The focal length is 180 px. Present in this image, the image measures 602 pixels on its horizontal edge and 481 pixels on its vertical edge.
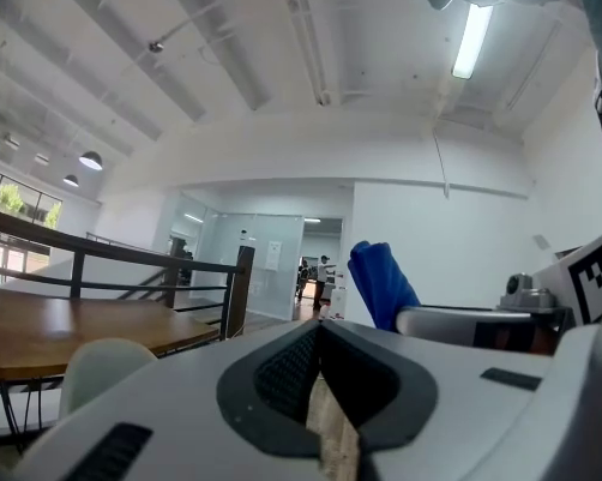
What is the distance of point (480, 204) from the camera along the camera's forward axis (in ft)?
4.75

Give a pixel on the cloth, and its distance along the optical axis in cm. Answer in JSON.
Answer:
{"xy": [380, 283], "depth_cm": 12.4}

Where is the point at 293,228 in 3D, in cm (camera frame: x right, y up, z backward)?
(-17.5, 26.6, -401.3)

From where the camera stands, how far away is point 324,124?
2103mm

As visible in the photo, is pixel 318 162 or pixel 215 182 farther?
pixel 215 182

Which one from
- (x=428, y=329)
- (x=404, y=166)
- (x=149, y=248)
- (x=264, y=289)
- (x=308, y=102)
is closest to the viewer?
(x=428, y=329)

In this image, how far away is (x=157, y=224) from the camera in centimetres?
293.4

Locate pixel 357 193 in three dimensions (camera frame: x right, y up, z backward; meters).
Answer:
(0.610, 0.503, -1.843)

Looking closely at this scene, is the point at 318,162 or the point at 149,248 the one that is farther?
the point at 149,248

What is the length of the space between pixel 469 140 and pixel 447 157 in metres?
0.52

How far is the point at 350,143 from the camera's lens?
6.339 ft

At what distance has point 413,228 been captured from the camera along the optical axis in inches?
63.95

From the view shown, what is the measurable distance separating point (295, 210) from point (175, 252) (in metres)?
2.43

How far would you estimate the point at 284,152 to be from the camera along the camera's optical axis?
7.060 ft

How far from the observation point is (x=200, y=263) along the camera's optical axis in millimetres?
1438

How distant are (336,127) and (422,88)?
4.124 ft

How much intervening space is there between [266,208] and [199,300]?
261.9 centimetres

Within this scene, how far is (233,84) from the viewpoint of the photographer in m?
2.01
